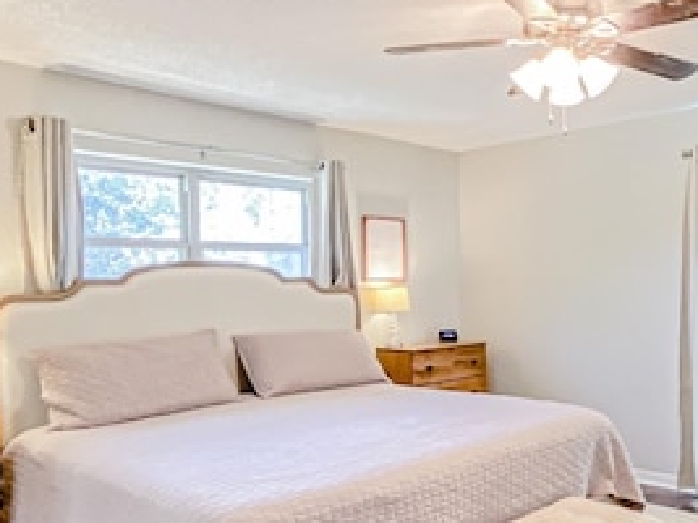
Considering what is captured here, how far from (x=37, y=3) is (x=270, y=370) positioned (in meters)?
2.02

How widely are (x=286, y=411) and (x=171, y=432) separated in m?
0.56

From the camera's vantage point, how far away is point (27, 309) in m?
3.75

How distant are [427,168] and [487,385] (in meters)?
1.78

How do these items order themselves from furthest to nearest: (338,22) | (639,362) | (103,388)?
(639,362) > (103,388) > (338,22)

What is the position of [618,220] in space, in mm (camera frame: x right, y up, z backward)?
(1840, 276, -4408)

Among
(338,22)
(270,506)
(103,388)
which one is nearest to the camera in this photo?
(270,506)

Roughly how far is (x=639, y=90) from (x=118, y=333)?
10.2 ft

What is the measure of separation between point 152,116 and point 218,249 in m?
0.82

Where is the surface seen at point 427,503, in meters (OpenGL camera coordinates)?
(0.28, -0.83, -2.32)

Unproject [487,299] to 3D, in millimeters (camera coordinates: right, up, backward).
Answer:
(1133, -311, -5382)

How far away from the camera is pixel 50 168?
3.86 metres

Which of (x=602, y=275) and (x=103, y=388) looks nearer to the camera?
(x=103, y=388)

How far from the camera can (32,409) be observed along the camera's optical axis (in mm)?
3677

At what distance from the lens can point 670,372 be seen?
411 cm

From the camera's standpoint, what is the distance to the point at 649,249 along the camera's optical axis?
13.8ft

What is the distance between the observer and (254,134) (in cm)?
460

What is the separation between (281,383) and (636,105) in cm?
270

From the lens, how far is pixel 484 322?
213 inches

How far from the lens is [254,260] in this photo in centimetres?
462

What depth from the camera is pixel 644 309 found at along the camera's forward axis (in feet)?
13.9

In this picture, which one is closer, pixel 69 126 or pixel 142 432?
pixel 142 432

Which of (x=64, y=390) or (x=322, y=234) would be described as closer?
(x=64, y=390)
